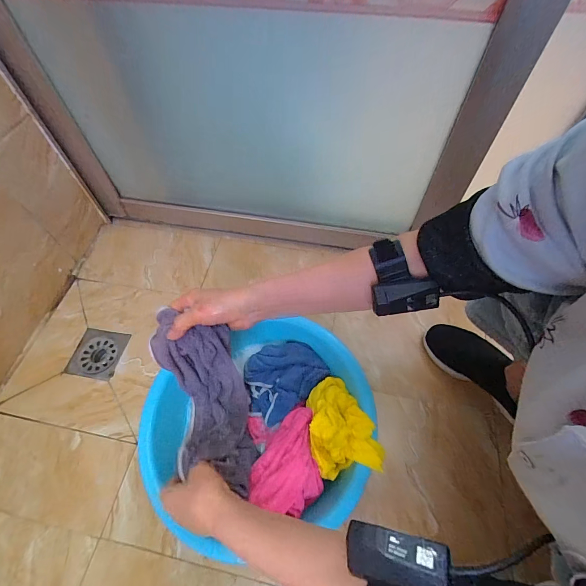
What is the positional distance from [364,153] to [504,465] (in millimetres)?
614

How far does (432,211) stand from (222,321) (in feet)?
1.466

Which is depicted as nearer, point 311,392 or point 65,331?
point 311,392

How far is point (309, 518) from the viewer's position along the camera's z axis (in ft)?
1.438

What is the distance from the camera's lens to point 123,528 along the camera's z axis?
0.499 metres

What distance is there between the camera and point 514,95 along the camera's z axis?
0.429 meters

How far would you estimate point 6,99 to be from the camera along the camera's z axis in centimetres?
55.5

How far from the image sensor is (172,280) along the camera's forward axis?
28.65 inches

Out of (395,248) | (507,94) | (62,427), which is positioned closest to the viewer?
(395,248)

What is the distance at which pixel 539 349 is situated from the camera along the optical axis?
289 millimetres

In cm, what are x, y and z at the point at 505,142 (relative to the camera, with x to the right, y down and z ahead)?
(32.4, -22.9, 49.8)

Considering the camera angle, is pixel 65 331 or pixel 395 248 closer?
pixel 395 248

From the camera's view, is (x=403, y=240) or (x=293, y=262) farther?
(x=293, y=262)

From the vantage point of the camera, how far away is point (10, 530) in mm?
499

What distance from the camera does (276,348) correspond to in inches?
22.72

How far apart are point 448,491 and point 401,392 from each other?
16.3 cm

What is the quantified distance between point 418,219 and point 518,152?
0.607 ft

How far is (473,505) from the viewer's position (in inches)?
19.70

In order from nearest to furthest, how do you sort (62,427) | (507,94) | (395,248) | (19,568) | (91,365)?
1. (395,248)
2. (507,94)
3. (19,568)
4. (62,427)
5. (91,365)

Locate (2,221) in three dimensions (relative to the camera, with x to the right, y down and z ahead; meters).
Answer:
(-0.521, -0.129, 0.587)

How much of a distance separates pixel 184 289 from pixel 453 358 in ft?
1.922

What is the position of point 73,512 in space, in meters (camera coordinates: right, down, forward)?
(-0.344, 0.343, 0.512)

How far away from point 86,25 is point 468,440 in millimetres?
882
